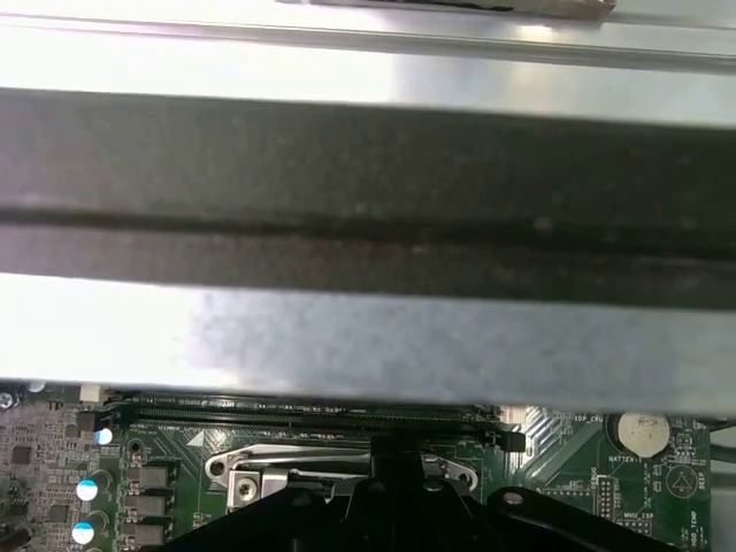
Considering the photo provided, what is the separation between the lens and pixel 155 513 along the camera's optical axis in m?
0.163

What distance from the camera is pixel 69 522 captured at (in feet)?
0.556

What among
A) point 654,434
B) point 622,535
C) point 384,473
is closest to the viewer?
point 622,535

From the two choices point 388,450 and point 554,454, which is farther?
point 554,454

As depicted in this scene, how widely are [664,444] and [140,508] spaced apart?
19.5 centimetres

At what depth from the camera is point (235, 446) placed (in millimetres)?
172

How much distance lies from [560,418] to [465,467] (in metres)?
0.042

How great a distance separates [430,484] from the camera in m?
0.114

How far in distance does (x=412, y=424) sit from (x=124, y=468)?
4.33 inches

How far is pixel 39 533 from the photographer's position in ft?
0.554

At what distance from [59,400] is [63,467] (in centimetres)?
2.5

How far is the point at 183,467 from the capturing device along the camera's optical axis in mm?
171

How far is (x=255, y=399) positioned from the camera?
17.3 cm

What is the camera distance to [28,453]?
0.171 meters

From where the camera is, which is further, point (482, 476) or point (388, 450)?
point (482, 476)

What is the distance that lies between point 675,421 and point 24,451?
250 millimetres

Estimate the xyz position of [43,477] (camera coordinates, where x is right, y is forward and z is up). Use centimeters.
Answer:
(-12.2, 17.0, -7.4)

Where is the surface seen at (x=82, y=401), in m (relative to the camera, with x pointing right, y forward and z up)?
(-0.100, 0.160, -0.043)

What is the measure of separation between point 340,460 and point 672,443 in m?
0.129

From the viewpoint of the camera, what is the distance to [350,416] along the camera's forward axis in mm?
172

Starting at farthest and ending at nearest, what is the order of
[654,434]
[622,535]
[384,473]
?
[654,434], [384,473], [622,535]

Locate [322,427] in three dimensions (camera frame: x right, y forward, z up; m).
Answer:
(-0.016, 0.173, -0.055)

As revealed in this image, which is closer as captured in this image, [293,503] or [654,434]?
[293,503]
